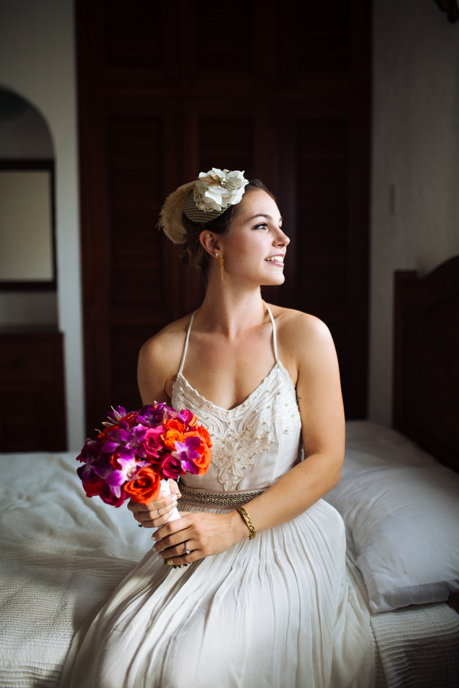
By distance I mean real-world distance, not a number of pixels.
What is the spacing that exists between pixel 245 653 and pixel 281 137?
2670mm

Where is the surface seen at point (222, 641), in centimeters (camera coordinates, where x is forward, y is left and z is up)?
(104, 1, -57)

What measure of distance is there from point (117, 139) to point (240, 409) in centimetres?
220

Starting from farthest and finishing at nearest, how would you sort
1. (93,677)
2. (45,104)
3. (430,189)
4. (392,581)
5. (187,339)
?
(45,104), (430,189), (187,339), (392,581), (93,677)

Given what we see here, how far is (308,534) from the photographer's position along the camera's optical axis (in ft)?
4.26

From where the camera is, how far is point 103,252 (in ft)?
10.0

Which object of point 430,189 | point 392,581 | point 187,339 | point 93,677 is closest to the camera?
point 93,677

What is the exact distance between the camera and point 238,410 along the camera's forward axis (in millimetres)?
1357

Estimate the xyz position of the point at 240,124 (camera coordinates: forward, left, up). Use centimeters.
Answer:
(303, -6, 122)

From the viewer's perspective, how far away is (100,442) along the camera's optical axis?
1054mm

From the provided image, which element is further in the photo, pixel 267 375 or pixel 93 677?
pixel 267 375

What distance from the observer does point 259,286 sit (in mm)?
1455

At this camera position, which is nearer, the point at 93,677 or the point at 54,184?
the point at 93,677

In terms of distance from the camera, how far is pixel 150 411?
1104 millimetres

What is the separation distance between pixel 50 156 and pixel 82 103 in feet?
1.85

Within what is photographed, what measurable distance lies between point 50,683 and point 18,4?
315 cm

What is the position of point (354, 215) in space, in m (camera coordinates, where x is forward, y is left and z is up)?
(3.10, -0.71, 0.73)

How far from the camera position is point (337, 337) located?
10.3 feet

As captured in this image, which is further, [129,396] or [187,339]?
[129,396]

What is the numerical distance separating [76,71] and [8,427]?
1.99m

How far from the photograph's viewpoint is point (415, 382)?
225 centimetres

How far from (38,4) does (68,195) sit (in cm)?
99

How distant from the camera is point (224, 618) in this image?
3.51 ft
